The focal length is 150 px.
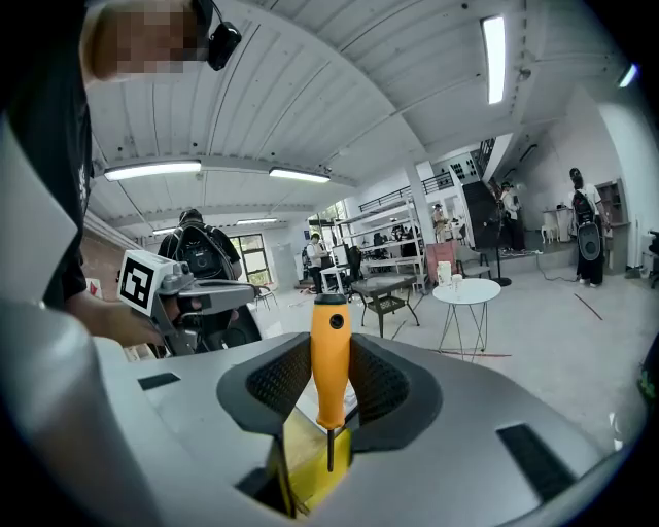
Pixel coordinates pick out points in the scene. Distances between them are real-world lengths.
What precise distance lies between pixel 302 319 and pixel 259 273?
332.3 cm

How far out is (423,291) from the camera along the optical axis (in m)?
2.623

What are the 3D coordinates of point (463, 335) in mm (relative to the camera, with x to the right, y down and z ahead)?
(1435, 809, 1279)

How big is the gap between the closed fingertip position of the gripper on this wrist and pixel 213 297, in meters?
0.159

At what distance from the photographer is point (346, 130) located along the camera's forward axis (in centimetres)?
202.8

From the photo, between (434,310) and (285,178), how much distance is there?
12.379ft

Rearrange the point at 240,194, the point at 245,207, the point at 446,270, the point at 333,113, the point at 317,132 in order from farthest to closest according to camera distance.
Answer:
the point at 245,207, the point at 240,194, the point at 317,132, the point at 333,113, the point at 446,270

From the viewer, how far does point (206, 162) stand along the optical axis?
1.721m

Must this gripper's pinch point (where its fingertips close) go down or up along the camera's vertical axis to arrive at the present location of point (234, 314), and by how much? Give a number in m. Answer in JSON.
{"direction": "down", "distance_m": 0.036}

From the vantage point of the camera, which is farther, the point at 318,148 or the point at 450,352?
the point at 318,148

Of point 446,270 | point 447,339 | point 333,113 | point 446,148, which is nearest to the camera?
point 446,270

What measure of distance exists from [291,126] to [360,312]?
10.109 ft

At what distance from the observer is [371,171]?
3.688 metres

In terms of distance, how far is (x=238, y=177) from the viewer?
260.1cm

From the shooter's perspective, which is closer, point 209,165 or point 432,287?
point 209,165

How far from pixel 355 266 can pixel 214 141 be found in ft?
10.460

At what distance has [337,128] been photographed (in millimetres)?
1952

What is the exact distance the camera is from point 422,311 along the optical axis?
81.00 inches

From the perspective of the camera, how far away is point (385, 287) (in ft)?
5.295

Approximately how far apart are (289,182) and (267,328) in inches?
129.38

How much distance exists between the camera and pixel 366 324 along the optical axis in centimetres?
215.4

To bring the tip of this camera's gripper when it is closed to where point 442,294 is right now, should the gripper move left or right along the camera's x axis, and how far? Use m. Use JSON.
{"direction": "right", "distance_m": 0.811}

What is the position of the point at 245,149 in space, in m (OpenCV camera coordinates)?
(-1.296, -1.692, 1.943)

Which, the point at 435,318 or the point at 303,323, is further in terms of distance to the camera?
the point at 303,323

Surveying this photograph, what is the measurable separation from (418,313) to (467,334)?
79.8 cm

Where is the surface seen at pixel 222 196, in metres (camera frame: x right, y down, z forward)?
(-2.487, -1.482, 3.079)

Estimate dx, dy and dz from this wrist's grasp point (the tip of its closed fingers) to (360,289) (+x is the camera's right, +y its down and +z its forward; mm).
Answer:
(368, 298, 1684)
